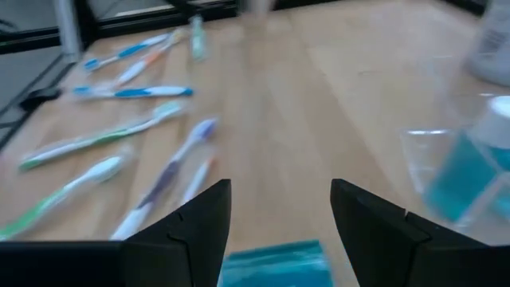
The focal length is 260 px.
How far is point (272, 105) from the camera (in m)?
0.32
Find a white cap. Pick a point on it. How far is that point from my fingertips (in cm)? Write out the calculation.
Where the fingertips would meet: at (281, 188), depth ≈ 10.9 cm
White cap: at (491, 128), depth ≈ 13.9 cm
Forward = object depth - fingertip depth = 13.9 - 10.9 = 3.0 cm
Right of the fingertips ≈ 11.8 cm
Down from the fingertips ≈ -2.7 cm
Total distance = sqrt(forward^2 + right^2 + down^2) = sqrt(3.0^2 + 11.8^2 + (-2.7)^2) = 12.5 cm
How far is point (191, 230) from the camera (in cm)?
6.3
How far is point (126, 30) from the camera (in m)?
0.57
